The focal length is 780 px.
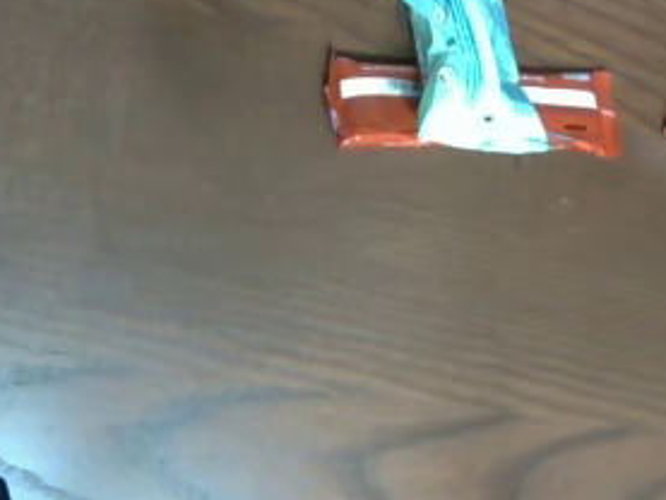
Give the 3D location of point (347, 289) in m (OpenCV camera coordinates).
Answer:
(0.008, 0.021, 0.420)

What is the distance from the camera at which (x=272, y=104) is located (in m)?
0.41

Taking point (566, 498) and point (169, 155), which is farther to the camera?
point (566, 498)

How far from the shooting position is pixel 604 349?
0.46m

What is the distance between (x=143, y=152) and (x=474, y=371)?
0.21 metres

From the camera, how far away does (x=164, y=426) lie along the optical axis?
39.6 centimetres

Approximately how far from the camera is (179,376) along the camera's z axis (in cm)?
39.8

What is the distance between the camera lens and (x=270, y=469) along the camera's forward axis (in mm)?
410

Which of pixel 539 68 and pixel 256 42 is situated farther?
pixel 539 68

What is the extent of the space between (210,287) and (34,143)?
108 mm

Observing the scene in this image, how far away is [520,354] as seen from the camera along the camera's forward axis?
1.468 feet

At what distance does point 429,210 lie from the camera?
1.413ft

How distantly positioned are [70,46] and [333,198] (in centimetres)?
14.8

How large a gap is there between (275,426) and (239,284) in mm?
77

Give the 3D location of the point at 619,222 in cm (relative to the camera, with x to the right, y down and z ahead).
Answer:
(17.3, -1.7, 46.3)

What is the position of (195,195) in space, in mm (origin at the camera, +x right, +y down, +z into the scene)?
(-68, -27, 398)

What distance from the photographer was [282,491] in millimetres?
412

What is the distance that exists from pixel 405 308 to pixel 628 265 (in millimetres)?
147

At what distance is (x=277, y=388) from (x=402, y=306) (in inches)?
3.16

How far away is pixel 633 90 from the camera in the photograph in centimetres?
46.4

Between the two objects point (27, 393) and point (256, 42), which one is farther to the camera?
point (256, 42)

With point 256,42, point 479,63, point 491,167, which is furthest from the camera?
point 491,167

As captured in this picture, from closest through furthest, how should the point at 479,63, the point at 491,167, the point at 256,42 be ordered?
the point at 479,63
the point at 256,42
the point at 491,167
